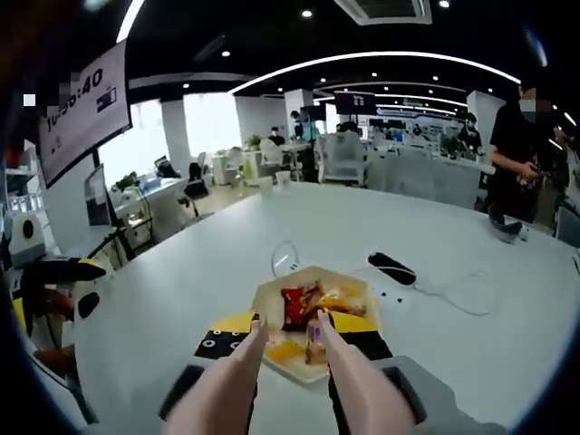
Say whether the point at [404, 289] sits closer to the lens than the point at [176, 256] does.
Yes.
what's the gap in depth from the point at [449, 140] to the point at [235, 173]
8.4ft.
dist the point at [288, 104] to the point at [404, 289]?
21.8ft.
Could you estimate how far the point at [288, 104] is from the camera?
18.0ft.
